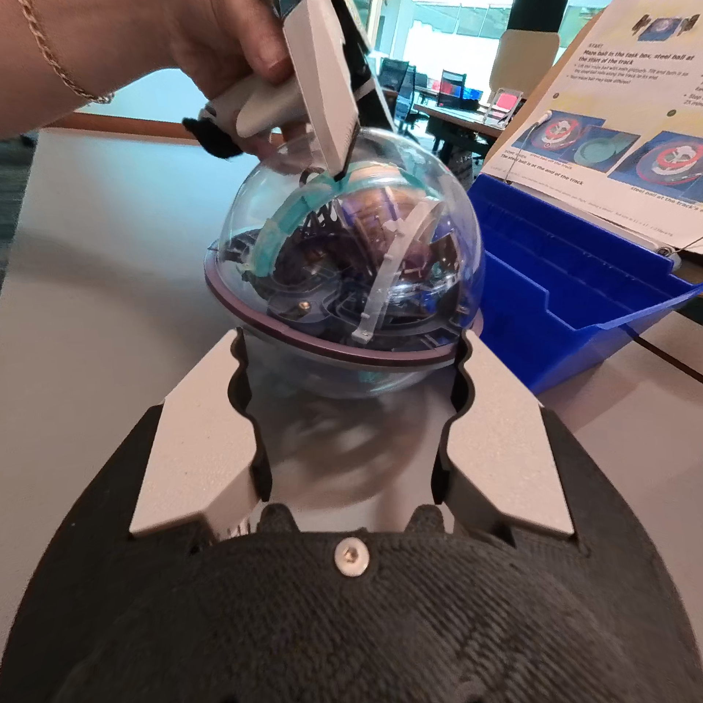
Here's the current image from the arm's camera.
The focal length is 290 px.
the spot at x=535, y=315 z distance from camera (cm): 18.6
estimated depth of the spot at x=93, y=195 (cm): 36.9
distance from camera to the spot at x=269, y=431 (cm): 19.1
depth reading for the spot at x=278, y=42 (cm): 12.7
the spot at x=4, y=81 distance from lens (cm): 18.9
